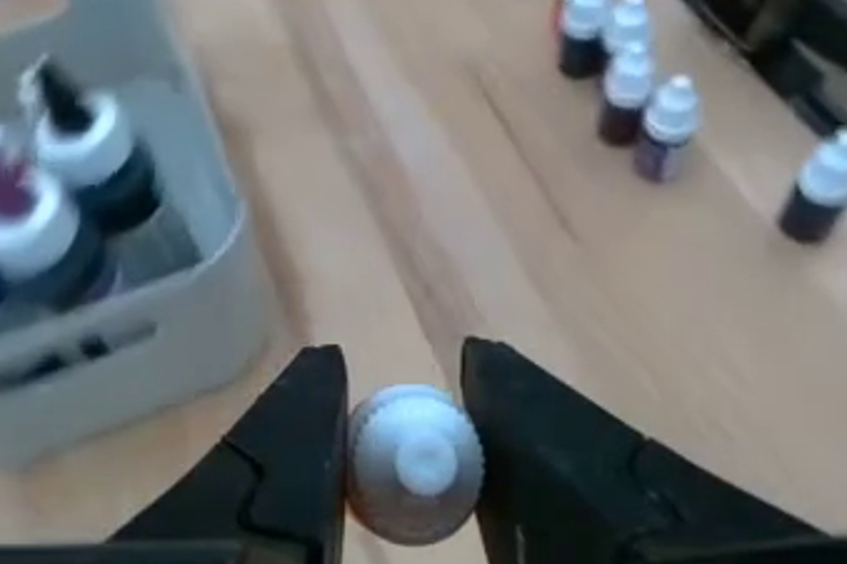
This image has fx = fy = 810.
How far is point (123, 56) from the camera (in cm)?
38.0
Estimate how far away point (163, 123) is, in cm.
39.0
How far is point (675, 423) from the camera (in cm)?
27.7
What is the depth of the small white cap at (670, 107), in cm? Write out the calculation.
True span ≈ 2.5 cm
Edges: (670, 78), (670, 143)
Apparent span = 143 − 78 = 65 px
Distance from the camera = focal length × true span / apparent span = 810 × 2.5 / 65 = 31.2 cm
